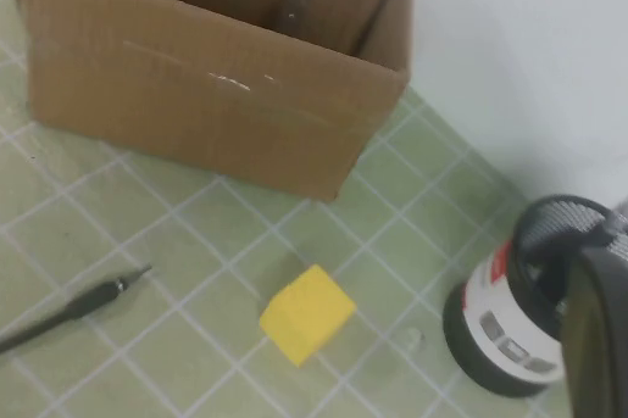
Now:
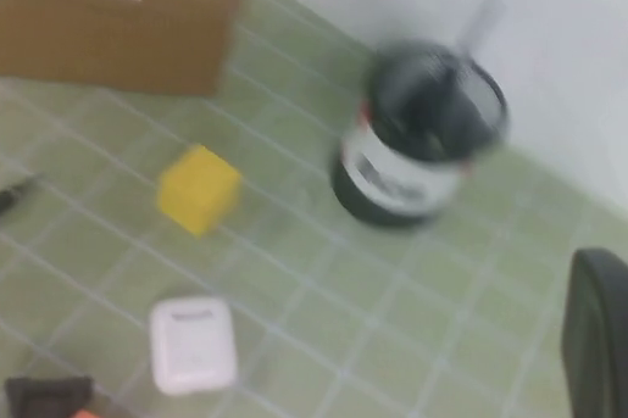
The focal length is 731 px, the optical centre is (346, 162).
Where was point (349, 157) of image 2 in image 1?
[472, 306]
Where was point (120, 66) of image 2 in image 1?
[247, 161]
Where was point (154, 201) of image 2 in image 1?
[257, 316]
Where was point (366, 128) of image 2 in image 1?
[500, 279]
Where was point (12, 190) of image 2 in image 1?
[117, 282]
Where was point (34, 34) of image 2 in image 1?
[170, 118]
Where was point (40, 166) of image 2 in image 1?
[148, 257]
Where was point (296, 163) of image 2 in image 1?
[409, 294]
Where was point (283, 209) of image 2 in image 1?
[390, 346]
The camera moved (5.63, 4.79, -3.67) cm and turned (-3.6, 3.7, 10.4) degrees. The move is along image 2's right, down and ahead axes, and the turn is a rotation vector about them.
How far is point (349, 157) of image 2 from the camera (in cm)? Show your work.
Same point in image 1: (472, 306)
Lens distortion: small
Corrected for the turn = (472, 306) rotated by (3.6, -3.7, -10.4) degrees = (442, 238)
Disparity in x = 442 − 349 = 93 px
Pixels from centre = 442 − 346 = 96 px
Depth = (focal length × move right − pixels from centre × move ahead) / disparity = (731 × 5.63 − 96 × (-3.67)) / 93 = (4115.53 − (-352.32)) / 93 = 4467.85 / 93 = 48.0 cm
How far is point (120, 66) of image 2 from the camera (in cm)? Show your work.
Same point in image 1: (247, 161)
Lens distortion: small
Corrected for the turn = (247, 161) rotated by (3.6, -3.7, -10.4) degrees = (196, 137)
Disparity in x = 196 − 120 = 76 px
Pixels from centre = 196 − 346 = -150 px
Depth = (focal length × move right − pixels from centre × move ahead) / disparity = (731 × 5.63 − (-150) × (-3.67)) / 76 = (4115.53 − 550.5) / 76 = 3565.03 / 76 = 46.9 cm
